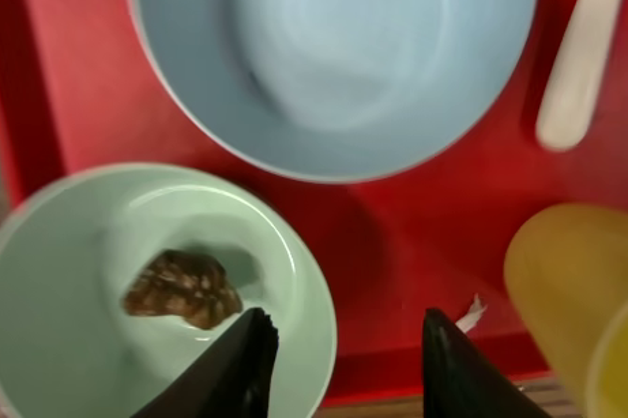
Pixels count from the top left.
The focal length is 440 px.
Q1. What is the true length of the brown food scrap seen at (181, 287), not its size in pixels?
A1. 3.8 cm

Q2. To grasp the brown food scrap seen at (181, 287), what opening width is needed?
A2. 2.4 cm

Q3. I'd like the distance from the camera to the brown food scrap seen at (181, 287).
A3. 16.5 cm

